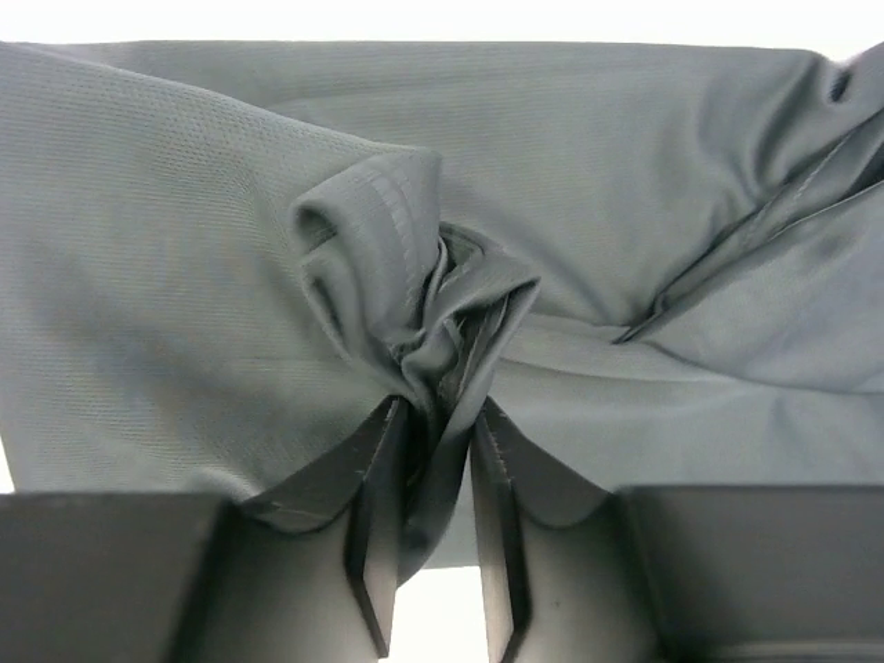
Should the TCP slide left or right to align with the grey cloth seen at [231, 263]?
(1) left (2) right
1
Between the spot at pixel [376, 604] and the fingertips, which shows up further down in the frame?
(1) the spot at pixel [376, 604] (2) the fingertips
1
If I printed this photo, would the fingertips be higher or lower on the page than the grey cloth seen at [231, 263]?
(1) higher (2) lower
2
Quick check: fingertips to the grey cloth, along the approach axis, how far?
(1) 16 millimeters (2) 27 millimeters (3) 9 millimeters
2
